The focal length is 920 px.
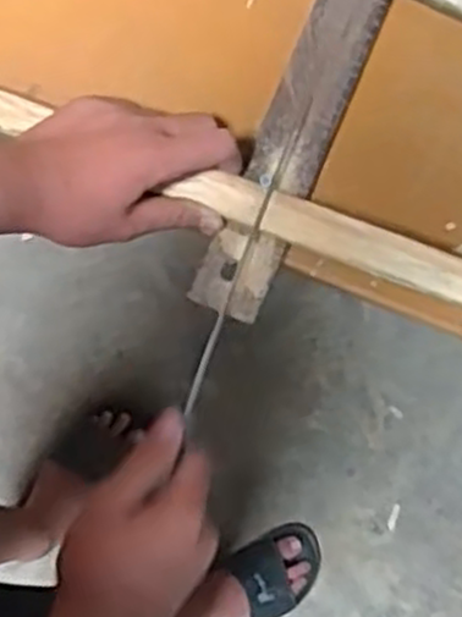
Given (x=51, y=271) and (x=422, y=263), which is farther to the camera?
(x=51, y=271)

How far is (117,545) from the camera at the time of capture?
1.762 ft

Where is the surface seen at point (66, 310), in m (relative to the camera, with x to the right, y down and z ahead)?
(-0.253, 0.001, 1.421)

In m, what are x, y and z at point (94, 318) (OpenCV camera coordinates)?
(-0.210, 0.013, 1.421)

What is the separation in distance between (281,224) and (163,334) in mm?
834

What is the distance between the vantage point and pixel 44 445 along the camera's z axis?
1382mm

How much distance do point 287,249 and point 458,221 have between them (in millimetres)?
120

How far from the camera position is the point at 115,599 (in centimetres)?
52.5

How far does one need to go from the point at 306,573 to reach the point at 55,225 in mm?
945

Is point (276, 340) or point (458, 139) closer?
point (458, 139)

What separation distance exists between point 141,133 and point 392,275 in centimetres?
18.7

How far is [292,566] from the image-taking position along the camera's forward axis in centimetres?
135.0

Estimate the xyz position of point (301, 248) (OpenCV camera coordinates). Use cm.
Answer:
(4.7, -4.1, 61.2)

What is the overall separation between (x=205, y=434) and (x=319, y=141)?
0.86 metres

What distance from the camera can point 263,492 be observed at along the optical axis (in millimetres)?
1401

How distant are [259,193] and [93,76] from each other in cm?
14.8

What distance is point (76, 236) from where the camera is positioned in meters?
0.56

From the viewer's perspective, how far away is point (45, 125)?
22.69 inches

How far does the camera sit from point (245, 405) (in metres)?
1.42

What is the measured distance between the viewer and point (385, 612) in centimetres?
138.2
